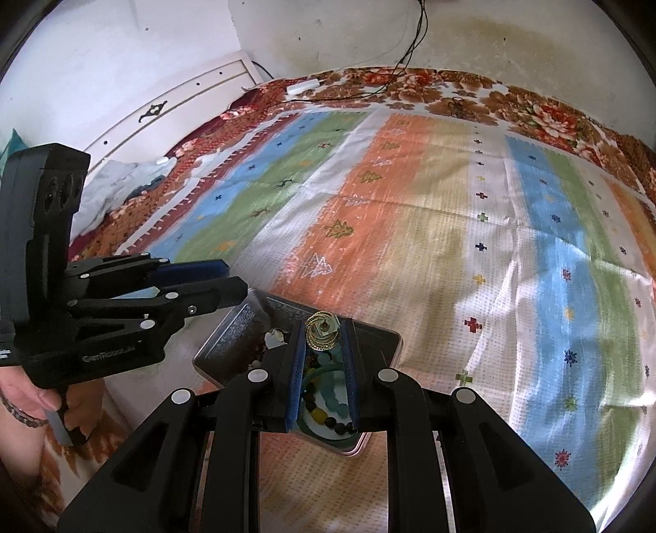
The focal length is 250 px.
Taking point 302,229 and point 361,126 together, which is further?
point 361,126

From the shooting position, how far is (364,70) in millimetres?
801

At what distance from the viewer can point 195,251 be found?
35.8cm

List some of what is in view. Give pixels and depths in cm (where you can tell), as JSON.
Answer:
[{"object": "gold ring-shaped earring", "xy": [322, 330]}, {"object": "white headboard", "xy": [172, 111], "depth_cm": 73.7}]

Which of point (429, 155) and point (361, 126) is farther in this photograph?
point (361, 126)

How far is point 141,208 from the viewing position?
0.51 meters

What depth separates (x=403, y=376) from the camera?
7.7 cm

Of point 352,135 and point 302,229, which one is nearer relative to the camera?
point 302,229

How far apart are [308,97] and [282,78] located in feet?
1.12

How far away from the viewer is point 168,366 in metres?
0.24

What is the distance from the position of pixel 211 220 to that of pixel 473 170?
0.48 metres

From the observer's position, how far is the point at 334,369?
20.9 centimetres

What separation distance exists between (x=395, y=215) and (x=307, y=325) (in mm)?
263

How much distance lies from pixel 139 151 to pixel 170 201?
46.8cm

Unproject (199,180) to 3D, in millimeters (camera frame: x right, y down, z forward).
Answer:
(-316, -219, 540)

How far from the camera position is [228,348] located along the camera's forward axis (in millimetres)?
202

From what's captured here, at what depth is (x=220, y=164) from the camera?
571 mm

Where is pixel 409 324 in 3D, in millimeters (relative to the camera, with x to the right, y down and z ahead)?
(82, 55, 237)
